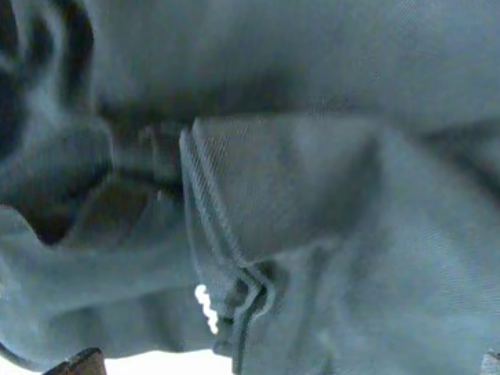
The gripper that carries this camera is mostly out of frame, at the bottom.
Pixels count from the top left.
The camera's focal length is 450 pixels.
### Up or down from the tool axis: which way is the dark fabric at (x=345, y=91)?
up

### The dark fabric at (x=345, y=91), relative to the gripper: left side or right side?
right

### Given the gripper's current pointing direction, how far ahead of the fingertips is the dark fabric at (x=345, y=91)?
~0.093 m

